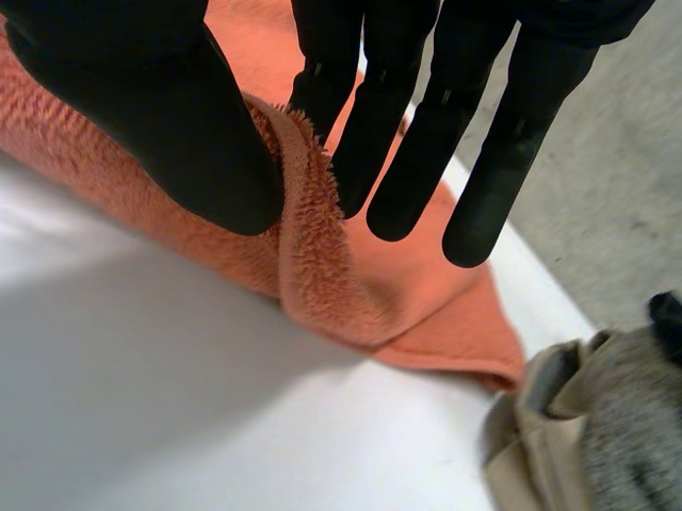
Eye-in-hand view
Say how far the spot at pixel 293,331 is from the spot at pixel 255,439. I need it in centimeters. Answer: roughly 4.4 centimeters
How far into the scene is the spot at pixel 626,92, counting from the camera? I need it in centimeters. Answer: roughly 44.0 centimeters
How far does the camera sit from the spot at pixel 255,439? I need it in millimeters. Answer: roughly 130 millimeters
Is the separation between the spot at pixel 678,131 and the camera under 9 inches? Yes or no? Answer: no
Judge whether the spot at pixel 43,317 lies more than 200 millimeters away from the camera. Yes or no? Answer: no
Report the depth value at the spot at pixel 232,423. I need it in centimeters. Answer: roughly 12.9 centimeters
